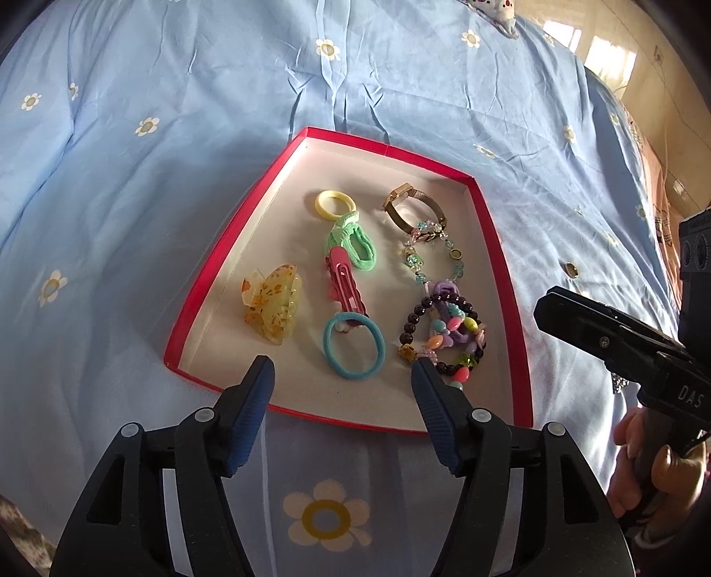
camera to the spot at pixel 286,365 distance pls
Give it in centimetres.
15.0 centimetres
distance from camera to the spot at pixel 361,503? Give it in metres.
0.114 metres
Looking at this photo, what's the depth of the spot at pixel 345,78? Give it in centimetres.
35.5 centimetres
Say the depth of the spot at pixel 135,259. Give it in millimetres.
186 millimetres
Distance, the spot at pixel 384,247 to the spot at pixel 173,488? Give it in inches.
9.0 inches
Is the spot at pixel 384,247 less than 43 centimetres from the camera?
yes
